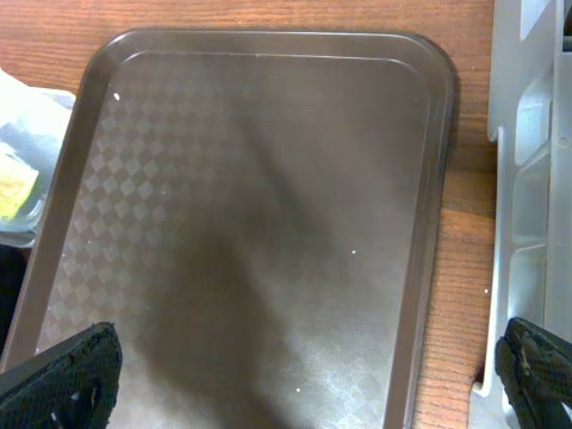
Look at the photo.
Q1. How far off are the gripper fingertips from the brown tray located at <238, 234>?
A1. The brown tray located at <238, 234> is 7.7 inches away.

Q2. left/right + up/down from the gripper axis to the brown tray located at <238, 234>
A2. To center the brown tray located at <238, 234> on the tool axis, the gripper moves 1.9 inches left and 2.4 inches down.

